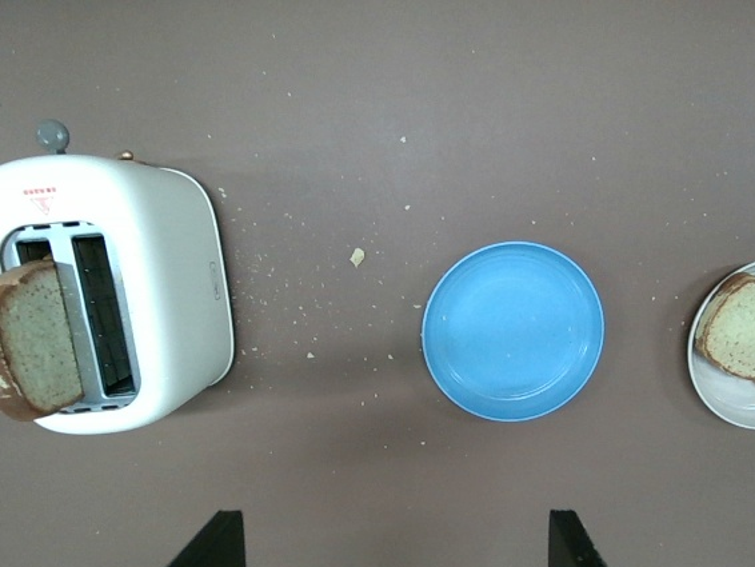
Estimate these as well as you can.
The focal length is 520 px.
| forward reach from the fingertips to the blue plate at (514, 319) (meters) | 0.419 |
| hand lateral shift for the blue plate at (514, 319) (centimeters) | 10.2 right |
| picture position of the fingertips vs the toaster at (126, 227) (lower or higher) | lower |
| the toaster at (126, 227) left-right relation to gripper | left |
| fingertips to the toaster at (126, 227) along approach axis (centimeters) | 24.1 |
